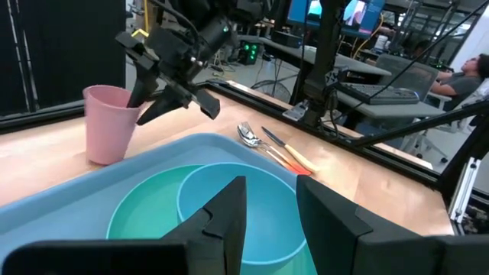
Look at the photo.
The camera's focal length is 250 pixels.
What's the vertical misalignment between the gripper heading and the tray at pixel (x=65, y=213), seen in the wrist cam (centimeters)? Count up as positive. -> -13.2
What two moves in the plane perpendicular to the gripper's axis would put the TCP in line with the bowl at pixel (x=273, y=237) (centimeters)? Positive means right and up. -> [+2.3, -15.8]
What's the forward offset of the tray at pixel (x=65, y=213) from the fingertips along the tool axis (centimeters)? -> 15.5
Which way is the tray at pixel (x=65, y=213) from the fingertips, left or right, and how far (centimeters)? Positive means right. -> -23.4
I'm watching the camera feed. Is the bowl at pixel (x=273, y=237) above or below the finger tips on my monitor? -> below
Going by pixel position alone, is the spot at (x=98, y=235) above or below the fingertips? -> below
